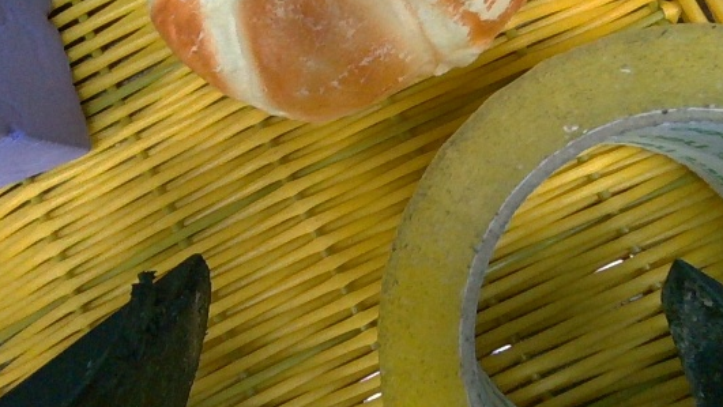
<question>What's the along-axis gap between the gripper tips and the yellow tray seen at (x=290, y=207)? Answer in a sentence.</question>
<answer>The approach depth from the fingertips to the yellow tray is about 1.7 inches.</answer>
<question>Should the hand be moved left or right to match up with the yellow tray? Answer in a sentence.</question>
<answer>The lateral correction needed for the yellow tray is to the left.</answer>
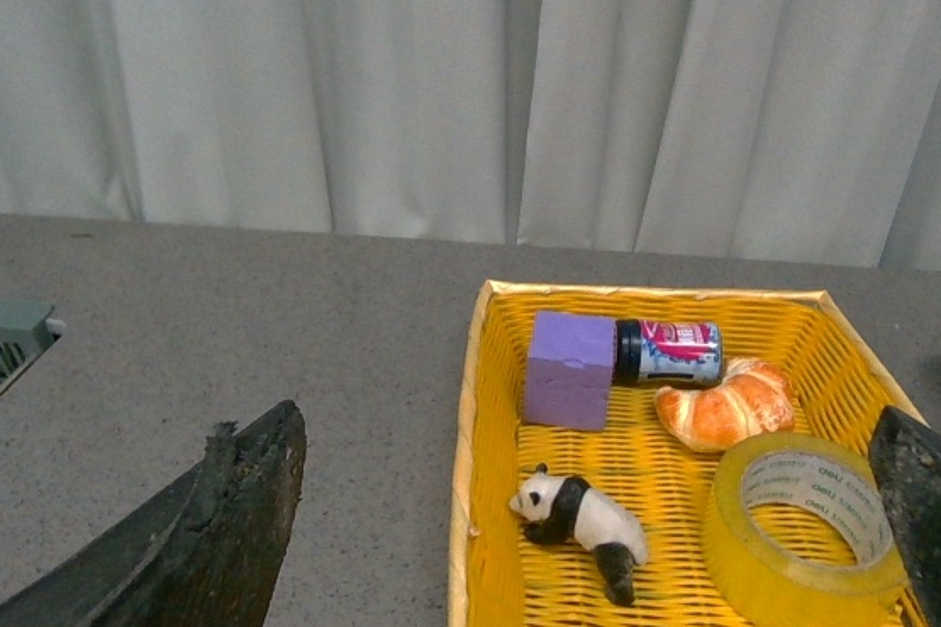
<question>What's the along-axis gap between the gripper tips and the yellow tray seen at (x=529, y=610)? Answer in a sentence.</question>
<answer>The approach depth from the fingertips to the yellow tray is about 6.0 inches.</answer>
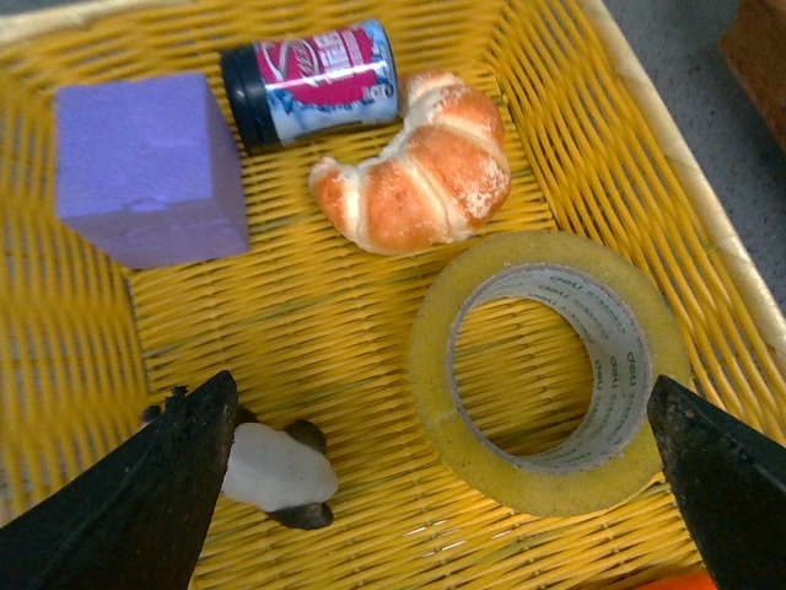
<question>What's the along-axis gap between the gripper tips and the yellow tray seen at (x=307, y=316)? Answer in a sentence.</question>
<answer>The approach depth from the fingertips to the yellow tray is about 4.8 inches.</answer>
